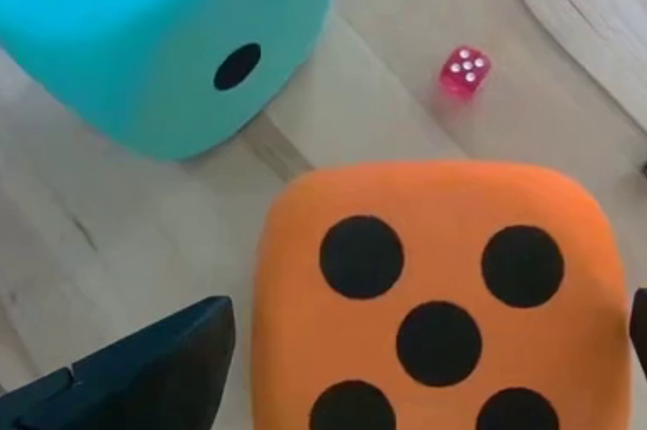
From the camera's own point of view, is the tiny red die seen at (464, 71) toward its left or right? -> right
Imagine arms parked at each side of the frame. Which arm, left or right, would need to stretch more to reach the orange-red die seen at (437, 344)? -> left
